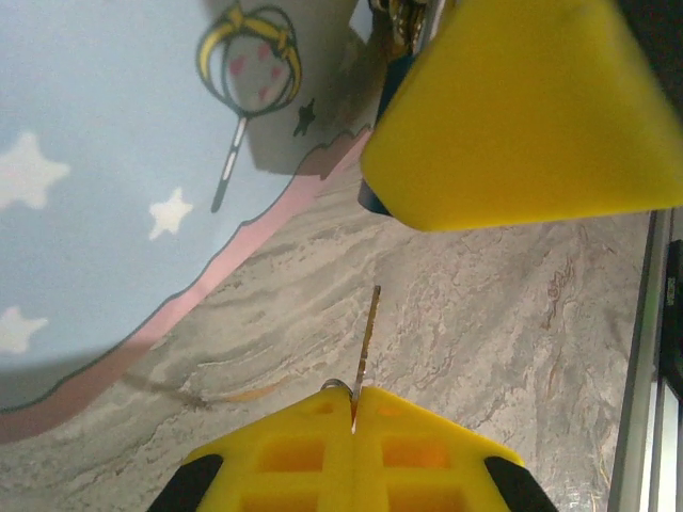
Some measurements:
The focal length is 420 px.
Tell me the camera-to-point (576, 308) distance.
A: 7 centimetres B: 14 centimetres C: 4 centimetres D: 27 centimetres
D
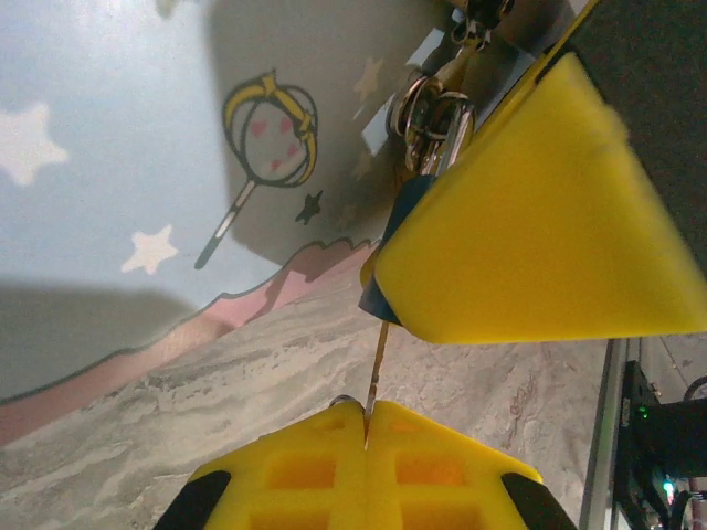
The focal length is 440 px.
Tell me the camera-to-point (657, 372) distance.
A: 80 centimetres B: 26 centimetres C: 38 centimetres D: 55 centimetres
D
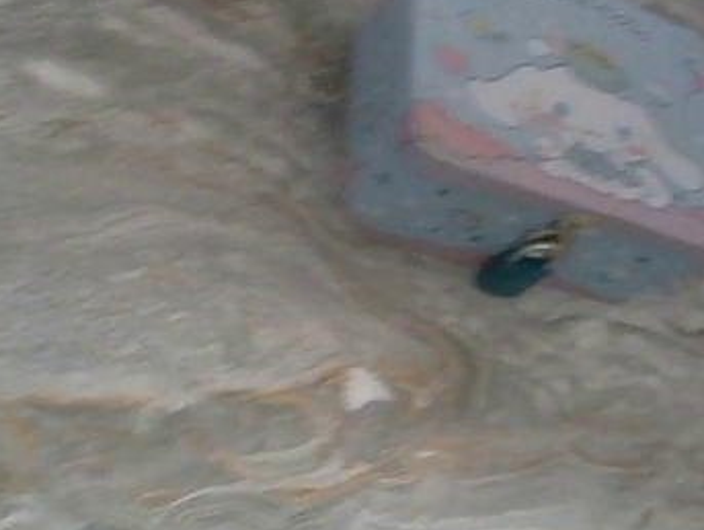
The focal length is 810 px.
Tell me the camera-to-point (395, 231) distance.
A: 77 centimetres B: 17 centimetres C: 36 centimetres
C
